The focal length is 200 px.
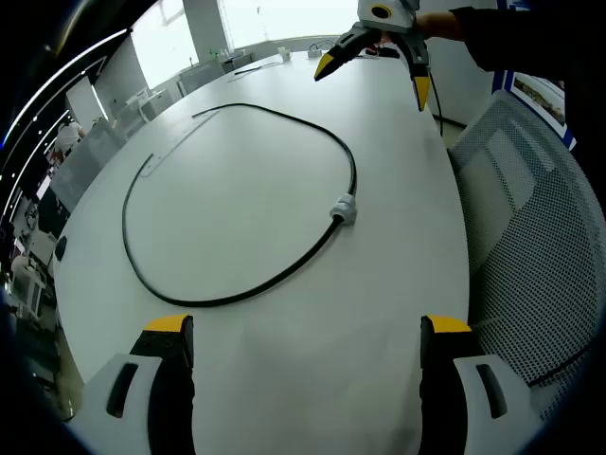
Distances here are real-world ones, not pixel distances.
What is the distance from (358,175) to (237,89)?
700 mm

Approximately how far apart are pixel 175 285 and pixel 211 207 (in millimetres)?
111

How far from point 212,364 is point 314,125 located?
0.38 m

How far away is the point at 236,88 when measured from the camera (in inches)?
24.99

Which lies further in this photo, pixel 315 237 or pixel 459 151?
pixel 459 151

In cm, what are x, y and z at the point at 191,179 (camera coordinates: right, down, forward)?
(-19.0, -8.3, 28.5)

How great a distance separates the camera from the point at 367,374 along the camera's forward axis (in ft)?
0.40

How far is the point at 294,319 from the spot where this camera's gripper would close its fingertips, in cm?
4.5

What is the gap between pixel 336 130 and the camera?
317 mm

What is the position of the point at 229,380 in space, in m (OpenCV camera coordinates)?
(-0.066, 0.129, 0.126)

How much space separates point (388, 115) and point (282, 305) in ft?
1.34

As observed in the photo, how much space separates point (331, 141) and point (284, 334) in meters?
0.28

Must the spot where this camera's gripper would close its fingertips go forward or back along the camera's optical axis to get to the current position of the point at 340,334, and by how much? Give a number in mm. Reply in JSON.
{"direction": "forward", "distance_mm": 29}

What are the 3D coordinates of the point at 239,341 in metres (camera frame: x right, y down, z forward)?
(-0.058, 0.097, 0.147)

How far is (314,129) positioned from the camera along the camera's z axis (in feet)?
1.06

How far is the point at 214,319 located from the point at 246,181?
0.18 m

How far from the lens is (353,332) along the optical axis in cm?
14.4

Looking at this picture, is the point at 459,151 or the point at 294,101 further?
the point at 294,101

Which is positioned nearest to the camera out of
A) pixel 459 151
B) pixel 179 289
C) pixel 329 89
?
pixel 179 289

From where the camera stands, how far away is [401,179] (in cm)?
23.4

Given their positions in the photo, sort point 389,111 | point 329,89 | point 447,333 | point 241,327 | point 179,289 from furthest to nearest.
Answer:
point 329,89
point 389,111
point 179,289
point 241,327
point 447,333

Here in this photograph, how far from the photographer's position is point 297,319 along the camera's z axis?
0.15 meters

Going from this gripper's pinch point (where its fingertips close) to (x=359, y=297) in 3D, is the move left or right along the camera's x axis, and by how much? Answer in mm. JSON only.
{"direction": "right", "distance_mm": 42}

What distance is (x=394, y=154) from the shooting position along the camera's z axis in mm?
266

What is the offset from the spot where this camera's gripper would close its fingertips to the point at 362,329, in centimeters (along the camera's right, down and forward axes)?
(4.2, 2.3, 2.9)

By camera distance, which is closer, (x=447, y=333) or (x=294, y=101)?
(x=447, y=333)

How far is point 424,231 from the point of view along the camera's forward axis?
0.19 meters
